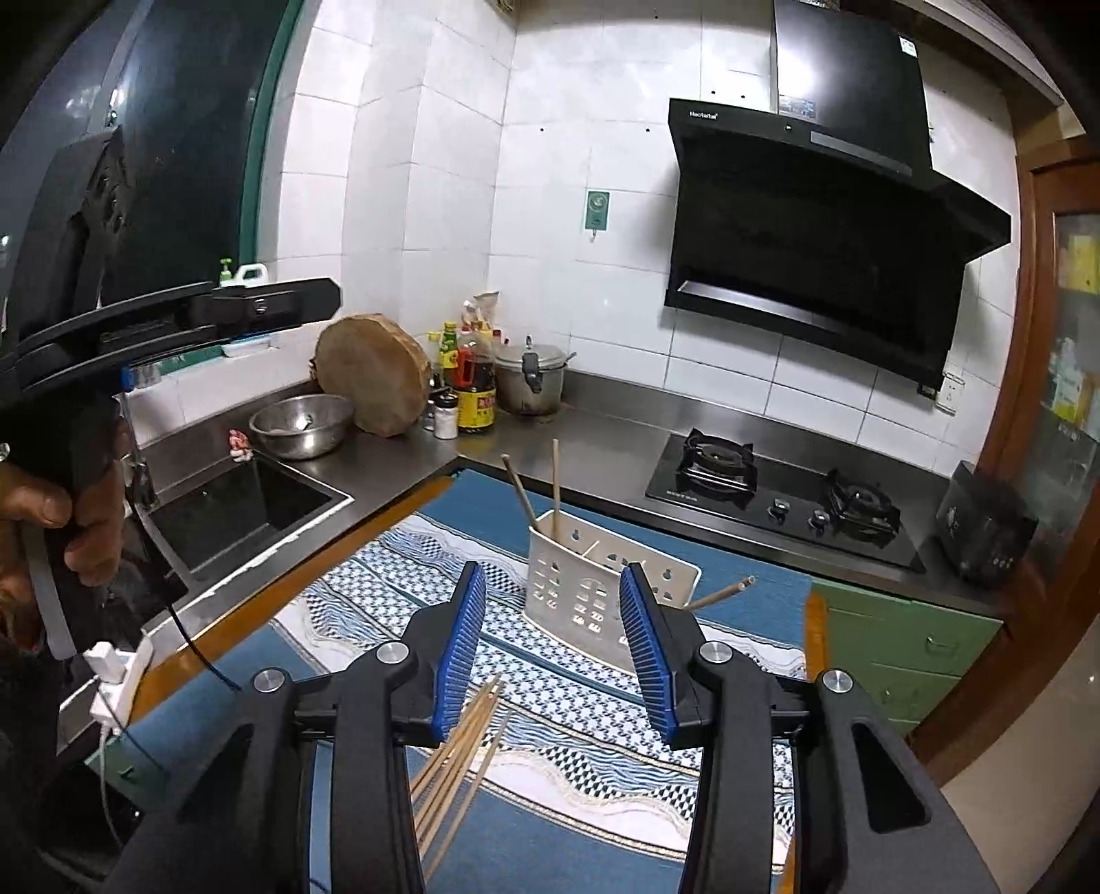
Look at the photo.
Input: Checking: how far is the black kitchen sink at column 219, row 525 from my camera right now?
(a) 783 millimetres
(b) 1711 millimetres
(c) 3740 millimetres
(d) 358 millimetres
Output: a
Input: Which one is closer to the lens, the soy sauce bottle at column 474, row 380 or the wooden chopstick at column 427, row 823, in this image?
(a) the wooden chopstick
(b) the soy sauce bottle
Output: a
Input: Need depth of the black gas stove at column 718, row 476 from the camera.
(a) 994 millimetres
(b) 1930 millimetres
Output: a
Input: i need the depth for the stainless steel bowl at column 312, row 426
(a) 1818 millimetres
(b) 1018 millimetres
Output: b
